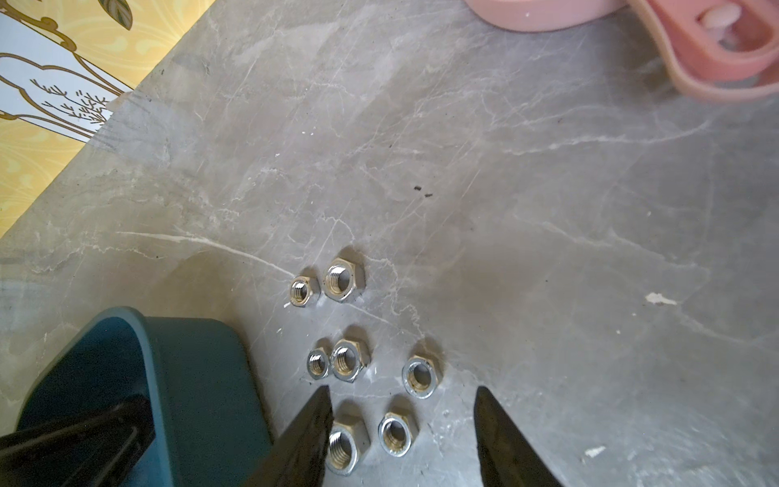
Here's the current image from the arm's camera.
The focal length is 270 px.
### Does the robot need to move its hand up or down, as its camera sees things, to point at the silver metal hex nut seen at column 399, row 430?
down

